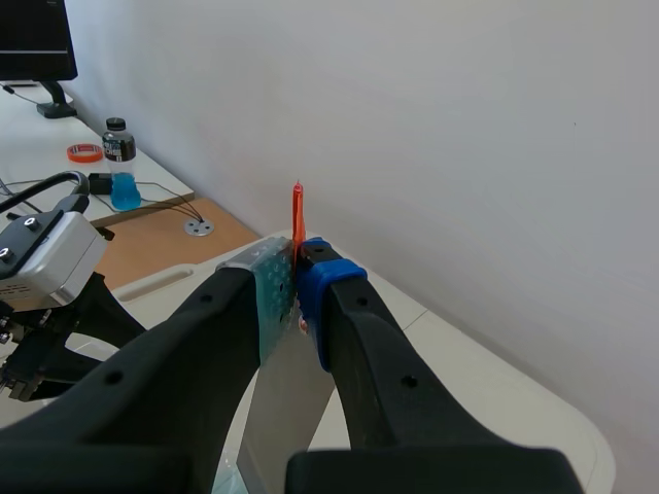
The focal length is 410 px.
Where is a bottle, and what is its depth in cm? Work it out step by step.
Location: (119, 149)
Edge pixels: (115, 117), (128, 209)
Span in pixels = sqrt((128 - 115)^2 + (209 - 117)^2) = 93 px
True span: about 22.8 cm
Depth = focal length * true span / span in pixels = 410 * 22.8 / 93 = 100.5 cm
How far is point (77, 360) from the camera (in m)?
0.27
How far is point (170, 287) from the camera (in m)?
0.54
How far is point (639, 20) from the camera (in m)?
0.44
